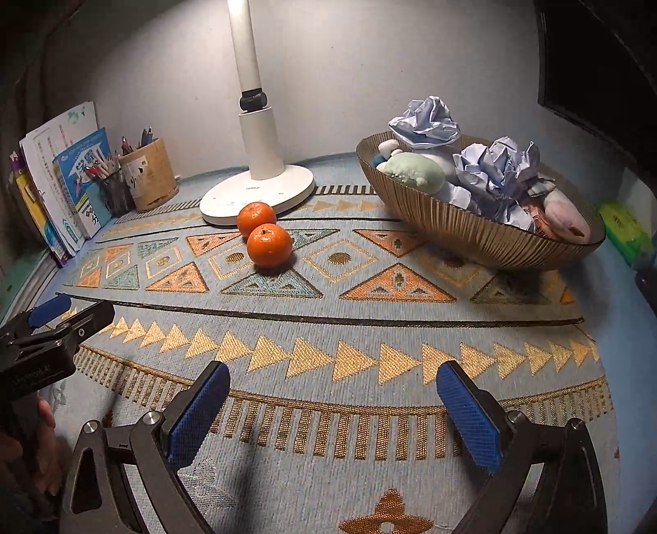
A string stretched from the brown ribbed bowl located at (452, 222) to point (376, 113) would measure 11 inches.
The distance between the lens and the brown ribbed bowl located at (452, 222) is 5 inches.
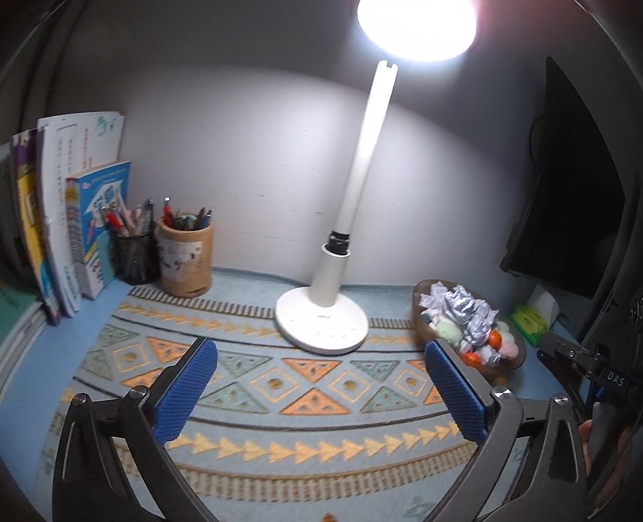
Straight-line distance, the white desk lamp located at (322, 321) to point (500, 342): 13 inches.
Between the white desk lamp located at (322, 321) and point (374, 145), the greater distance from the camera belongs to the white desk lamp located at (322, 321).
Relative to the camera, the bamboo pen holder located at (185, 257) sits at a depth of 13 inches.
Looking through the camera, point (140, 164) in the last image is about 13 inches away.
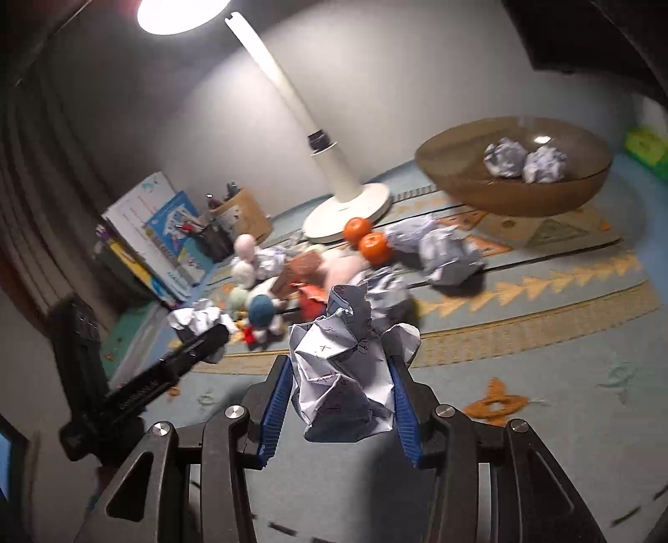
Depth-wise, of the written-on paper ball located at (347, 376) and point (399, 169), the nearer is the written-on paper ball located at (347, 376).
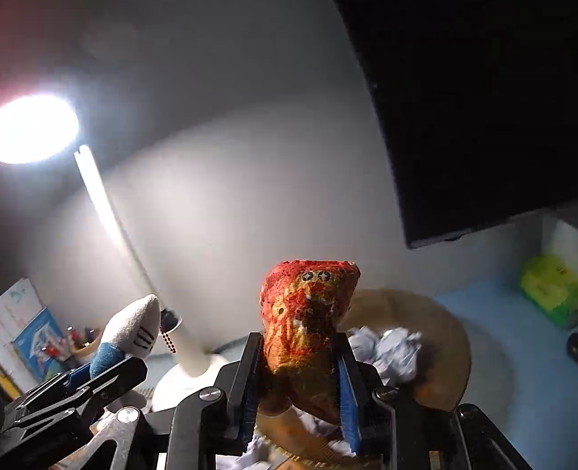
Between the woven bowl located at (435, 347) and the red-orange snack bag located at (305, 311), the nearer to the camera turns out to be the red-orange snack bag.
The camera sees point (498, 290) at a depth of 15 inches.
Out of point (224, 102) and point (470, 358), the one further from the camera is point (224, 102).
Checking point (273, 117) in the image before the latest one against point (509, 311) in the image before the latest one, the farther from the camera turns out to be point (273, 117) in the image before the latest one.
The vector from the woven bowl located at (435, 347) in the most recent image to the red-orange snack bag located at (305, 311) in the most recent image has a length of 11 inches.
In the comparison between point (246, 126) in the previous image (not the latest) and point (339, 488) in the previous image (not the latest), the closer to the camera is point (339, 488) in the previous image (not the latest).
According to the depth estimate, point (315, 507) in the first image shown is 4 inches from the camera.
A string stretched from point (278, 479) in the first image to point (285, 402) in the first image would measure 2 inches.
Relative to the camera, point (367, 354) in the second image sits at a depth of 14 inches.
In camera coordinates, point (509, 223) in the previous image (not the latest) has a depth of 9 inches.
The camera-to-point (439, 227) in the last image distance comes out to 11 inches.
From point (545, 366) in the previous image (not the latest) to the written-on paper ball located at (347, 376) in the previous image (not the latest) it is 6 inches.
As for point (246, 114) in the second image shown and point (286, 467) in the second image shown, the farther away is point (246, 114) in the second image shown.
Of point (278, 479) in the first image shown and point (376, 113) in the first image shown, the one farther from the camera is point (376, 113) in the first image shown.
